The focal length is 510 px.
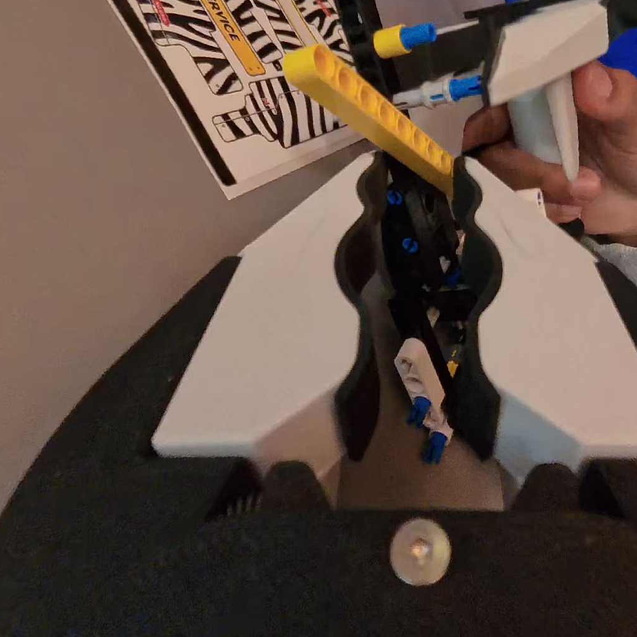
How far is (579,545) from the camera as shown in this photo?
0.172 ft

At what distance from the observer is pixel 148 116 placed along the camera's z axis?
0.440 ft

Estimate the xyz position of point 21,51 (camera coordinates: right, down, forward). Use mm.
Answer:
(-64, -61, 118)

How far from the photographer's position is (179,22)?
0.146 m

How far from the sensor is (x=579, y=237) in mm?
231

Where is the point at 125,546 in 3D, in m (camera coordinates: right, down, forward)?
(-0.019, 0.022, 0.066)

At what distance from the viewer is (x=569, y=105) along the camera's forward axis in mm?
144

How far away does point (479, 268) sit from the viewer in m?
0.101

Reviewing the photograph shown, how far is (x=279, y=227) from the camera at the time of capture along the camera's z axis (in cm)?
10.5

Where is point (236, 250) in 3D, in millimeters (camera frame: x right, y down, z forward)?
(-20, -21, 144)

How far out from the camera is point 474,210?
106 mm

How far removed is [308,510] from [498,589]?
21 mm

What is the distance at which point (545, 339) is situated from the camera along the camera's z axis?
75 millimetres
